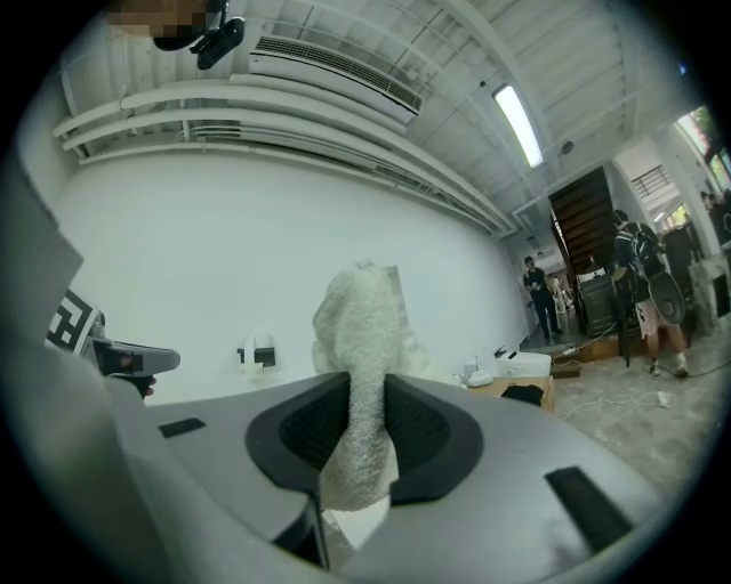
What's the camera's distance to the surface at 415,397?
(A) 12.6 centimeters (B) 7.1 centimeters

B

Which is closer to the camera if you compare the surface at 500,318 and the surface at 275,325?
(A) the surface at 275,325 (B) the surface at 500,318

A

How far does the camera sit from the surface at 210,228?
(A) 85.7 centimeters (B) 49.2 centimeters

A

